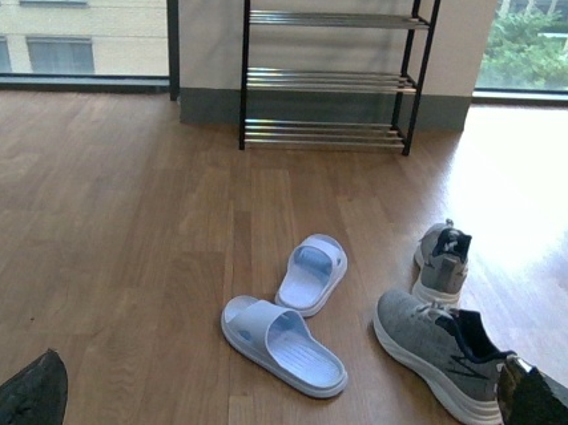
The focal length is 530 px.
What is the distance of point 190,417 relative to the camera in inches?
27.06

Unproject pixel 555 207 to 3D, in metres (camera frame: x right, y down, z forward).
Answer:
(0.642, -0.008, 1.335)

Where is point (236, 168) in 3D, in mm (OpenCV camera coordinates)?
(-130, -117, 1426)

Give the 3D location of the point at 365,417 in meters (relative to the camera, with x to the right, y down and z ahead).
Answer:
(0.111, 0.281, 0.719)

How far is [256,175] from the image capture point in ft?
4.553

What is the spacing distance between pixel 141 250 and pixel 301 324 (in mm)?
390

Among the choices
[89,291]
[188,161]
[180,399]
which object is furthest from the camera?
[188,161]

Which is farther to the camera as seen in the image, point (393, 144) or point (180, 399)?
point (393, 144)

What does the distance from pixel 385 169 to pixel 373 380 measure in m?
0.806

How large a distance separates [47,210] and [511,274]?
985mm

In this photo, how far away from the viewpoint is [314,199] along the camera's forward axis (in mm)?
1288

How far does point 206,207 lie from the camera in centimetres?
121.1

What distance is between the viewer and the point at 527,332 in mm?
903

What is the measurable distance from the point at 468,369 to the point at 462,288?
11.11 inches

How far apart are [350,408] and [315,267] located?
1.008 feet

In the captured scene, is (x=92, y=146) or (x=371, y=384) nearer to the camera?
(x=371, y=384)

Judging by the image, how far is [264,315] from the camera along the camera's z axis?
814 millimetres

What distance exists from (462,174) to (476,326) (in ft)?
2.572

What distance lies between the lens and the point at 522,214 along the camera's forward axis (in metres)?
1.287

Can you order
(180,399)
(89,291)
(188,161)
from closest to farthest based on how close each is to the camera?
(180,399) < (89,291) < (188,161)

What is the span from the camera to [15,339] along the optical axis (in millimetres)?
785

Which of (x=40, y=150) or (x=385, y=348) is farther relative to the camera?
(x=40, y=150)

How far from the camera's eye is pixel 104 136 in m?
1.600
